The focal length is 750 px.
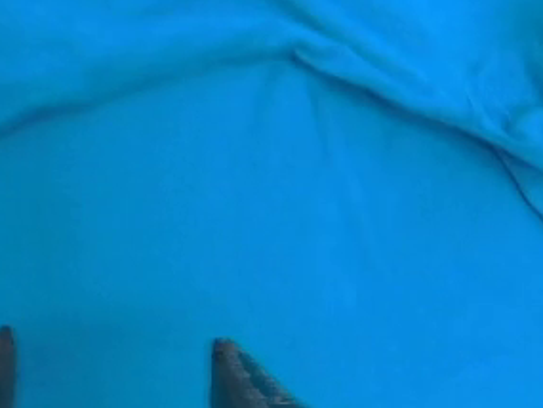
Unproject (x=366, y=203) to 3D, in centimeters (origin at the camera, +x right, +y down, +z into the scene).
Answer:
(4.1, 0.0, 34.6)

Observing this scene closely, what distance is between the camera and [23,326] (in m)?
0.254

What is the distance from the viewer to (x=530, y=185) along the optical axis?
0.404 m

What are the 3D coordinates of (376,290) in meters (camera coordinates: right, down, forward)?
(0.045, 0.039, 0.343)

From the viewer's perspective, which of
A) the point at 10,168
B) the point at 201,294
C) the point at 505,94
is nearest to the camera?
the point at 10,168

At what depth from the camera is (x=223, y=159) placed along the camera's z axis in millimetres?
309

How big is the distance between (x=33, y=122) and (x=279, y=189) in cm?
10.8

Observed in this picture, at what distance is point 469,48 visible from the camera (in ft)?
1.284

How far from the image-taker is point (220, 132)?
31.0 centimetres

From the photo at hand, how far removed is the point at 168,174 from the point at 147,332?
0.063m

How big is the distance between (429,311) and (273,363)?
8.8cm

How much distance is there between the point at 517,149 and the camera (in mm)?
402

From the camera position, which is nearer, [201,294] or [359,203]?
[201,294]

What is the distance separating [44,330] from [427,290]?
0.183m

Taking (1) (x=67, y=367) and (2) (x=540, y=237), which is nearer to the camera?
(1) (x=67, y=367)

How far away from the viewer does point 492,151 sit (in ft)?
1.290

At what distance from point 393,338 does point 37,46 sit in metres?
0.198

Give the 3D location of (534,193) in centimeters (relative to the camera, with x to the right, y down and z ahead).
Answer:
(13.0, -0.4, 40.5)

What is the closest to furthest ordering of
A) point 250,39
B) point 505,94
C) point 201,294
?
point 201,294, point 250,39, point 505,94

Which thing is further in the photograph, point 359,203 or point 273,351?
point 359,203

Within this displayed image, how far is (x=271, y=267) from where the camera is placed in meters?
0.315

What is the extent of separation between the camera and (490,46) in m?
0.399

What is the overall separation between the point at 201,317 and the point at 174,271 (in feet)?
0.070
